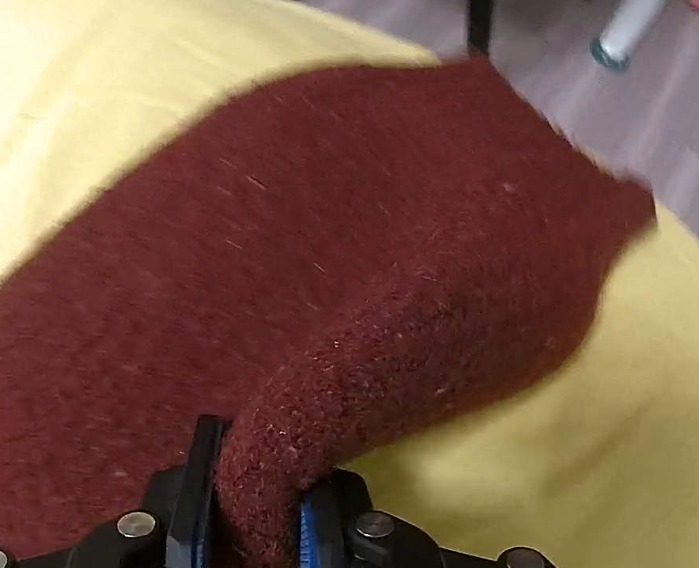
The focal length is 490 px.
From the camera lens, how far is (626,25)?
2.585 ft

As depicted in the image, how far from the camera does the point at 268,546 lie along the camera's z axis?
85 mm

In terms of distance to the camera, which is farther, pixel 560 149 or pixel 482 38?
pixel 482 38

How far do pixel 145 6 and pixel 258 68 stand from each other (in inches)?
3.45

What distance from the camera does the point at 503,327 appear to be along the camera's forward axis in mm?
124

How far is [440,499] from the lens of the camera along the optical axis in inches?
4.76

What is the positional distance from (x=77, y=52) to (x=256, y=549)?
8.98 inches

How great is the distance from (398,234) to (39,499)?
0.451 ft

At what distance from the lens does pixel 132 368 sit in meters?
0.13

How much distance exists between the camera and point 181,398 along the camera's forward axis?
0.423ft

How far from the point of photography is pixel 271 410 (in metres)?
0.10

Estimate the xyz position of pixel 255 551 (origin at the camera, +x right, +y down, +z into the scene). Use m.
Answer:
(-0.017, 0.052, 0.084)

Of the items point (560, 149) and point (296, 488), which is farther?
point (560, 149)

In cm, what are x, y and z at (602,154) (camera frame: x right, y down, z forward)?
(46.3, -23.0, 77.6)

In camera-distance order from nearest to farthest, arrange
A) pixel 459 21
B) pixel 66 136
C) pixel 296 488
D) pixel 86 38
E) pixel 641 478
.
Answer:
pixel 296 488 → pixel 641 478 → pixel 66 136 → pixel 86 38 → pixel 459 21

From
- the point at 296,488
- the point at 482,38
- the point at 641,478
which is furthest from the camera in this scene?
the point at 482,38

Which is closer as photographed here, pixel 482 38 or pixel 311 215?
pixel 311 215

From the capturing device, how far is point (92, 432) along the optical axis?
0.12 m

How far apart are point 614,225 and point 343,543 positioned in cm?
13.4

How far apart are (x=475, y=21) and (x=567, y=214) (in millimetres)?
607

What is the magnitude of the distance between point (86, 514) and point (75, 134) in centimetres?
14.8

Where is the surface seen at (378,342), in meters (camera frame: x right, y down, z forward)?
(0.007, 0.013, 0.110)

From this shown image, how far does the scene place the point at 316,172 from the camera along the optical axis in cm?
15.6
